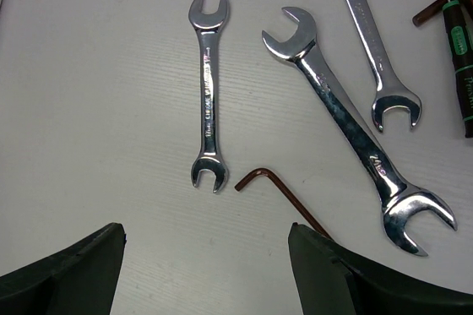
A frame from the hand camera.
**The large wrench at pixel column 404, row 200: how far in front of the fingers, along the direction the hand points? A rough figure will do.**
0.07 m

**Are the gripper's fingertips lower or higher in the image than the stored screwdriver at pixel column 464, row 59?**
lower

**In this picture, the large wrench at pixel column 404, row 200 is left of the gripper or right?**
right

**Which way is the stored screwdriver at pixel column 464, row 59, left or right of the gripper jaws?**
right

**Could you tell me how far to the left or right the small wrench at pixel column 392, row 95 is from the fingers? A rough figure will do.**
right 0.14 m

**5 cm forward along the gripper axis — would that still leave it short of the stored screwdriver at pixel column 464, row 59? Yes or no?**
yes

